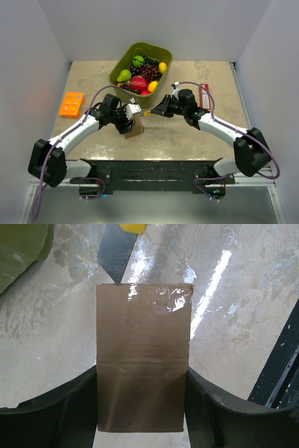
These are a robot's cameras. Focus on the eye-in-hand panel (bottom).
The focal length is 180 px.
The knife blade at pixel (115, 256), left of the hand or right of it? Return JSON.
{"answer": "left"}
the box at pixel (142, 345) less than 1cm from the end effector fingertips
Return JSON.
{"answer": false}
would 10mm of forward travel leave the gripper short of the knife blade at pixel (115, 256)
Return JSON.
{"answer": true}
